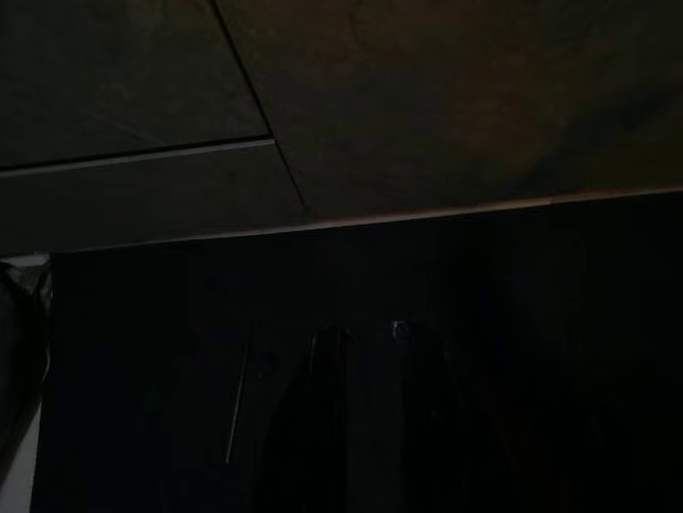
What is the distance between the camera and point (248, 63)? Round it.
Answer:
0.29 metres
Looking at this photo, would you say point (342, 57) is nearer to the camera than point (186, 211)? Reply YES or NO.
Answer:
YES
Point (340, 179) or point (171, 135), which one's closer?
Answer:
point (171, 135)
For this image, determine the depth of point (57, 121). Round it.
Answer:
0.33 metres
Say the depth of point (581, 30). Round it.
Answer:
0.29 metres
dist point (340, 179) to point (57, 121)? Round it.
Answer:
0.28 metres
